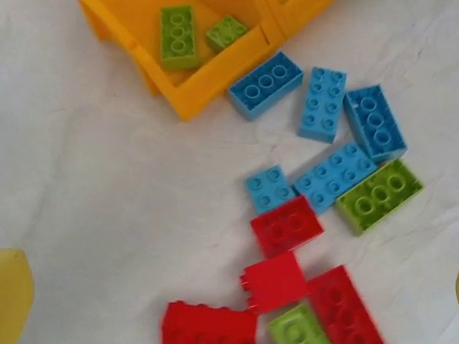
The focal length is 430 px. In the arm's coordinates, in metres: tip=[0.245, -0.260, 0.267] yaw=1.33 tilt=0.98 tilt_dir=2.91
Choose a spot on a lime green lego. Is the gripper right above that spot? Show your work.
Lime green lego: at (383, 191)
Going straight down, the gripper lands at: (251, 330)
Offset right in the image ~ 0.105 m
Offset up in the image ~ 0.096 m
Image right, in the arm's axes = (cos(yaw), sin(yaw)) = (cos(1.33), sin(1.33)) = (0.238, 0.971)
Image up, in the arm's axes = (-sin(yaw), cos(yaw)) = (-0.971, 0.238)
Move = offset right * image right + offset up * image up = 0.105 * (0.238, 0.971) + 0.096 * (-0.971, 0.238) = (-0.068, 0.125) m
Target = tip + move = (0.245, -0.260) + (-0.068, 0.125) = (0.177, -0.135) m
Length of the move = sqrt((-0.068)**2 + 0.125**2) = 0.142 m
Lined up (within 0.02 m)? 0.142 >= 0.02, so no
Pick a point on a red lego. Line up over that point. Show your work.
Red lego: at (337, 304)
Going straight down, the gripper lands at: (251, 330)
Offset right in the image ~ 0.060 m
Offset up in the image ~ 0.016 m
Image right, in the arm's axes = (cos(yaw), sin(yaw)) = (cos(1.33), sin(1.33)) = (0.238, 0.971)
Image up, in the arm's axes = (-sin(yaw), cos(yaw)) = (-0.971, 0.238)
Move = offset right * image right + offset up * image up = 0.060 * (0.238, 0.971) + 0.016 * (-0.971, 0.238) = (-0.001, 0.062) m
Target = tip + move = (0.245, -0.260) + (-0.001, 0.062) = (0.244, -0.198) m
Length of the move = sqrt((-0.001)**2 + 0.062**2) = 0.062 m
Lined up already (within 0.02 m)? 0.062 >= 0.02, so no
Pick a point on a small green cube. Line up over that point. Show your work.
Small green cube: at (180, 54)
Going straight down, the gripper lands at: (251, 330)
Offset right in the image ~ -0.061 m
Offset up in the image ~ 0.228 m
Image right, in the arm's axes = (cos(yaw), sin(yaw)) = (cos(1.33), sin(1.33)) = (0.238, 0.971)
Image up, in the arm's axes = (-sin(yaw), cos(yaw)) = (-0.971, 0.238)
Move = offset right * image right + offset up * image up = -0.061 * (0.238, 0.971) + 0.228 * (-0.971, 0.238) = (-0.236, -0.005) m
Target = tip + move = (0.245, -0.260) + (-0.236, -0.005) = (0.009, -0.265) m
Length of the move = sqrt((-0.236)**2 + (-0.005)**2) = 0.236 m
Lined up already (within 0.02 m)? 0.236 >= 0.02, so no
